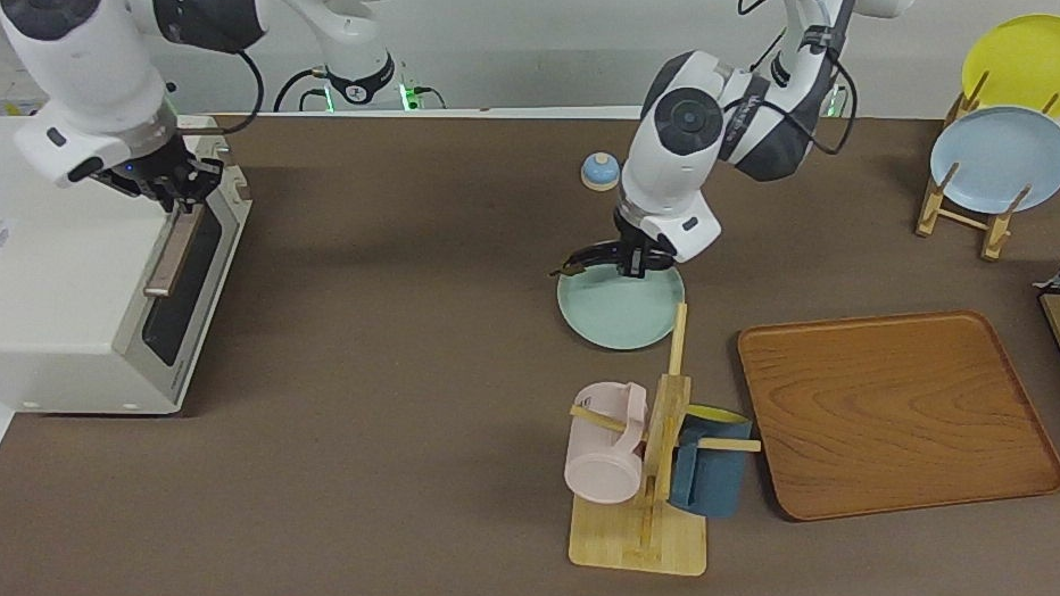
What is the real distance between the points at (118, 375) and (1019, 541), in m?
1.068
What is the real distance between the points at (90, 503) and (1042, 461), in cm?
118.5
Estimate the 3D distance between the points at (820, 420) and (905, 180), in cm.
48.4
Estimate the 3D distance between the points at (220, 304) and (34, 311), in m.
0.233
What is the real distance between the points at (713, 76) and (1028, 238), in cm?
69.7
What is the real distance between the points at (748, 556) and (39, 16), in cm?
85.6
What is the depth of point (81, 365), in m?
0.768
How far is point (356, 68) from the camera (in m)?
1.241
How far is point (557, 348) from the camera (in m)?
0.980
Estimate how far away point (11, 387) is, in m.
0.806
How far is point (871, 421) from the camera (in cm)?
91.9
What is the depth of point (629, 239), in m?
0.868
